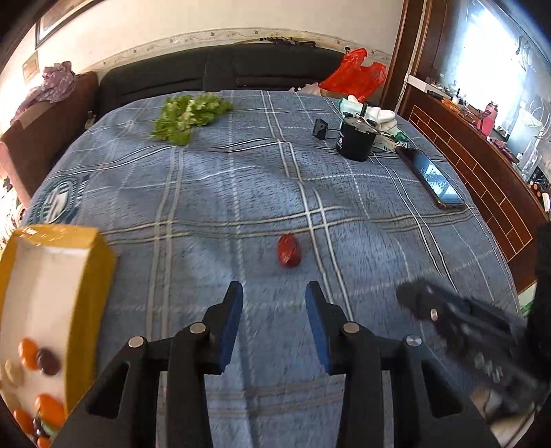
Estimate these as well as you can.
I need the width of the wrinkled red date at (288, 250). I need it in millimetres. 22
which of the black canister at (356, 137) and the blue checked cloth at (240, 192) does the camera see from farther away black canister
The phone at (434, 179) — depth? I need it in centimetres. 28.0
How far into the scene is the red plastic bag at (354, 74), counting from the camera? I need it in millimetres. 759
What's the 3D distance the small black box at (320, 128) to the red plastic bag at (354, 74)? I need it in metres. 0.811
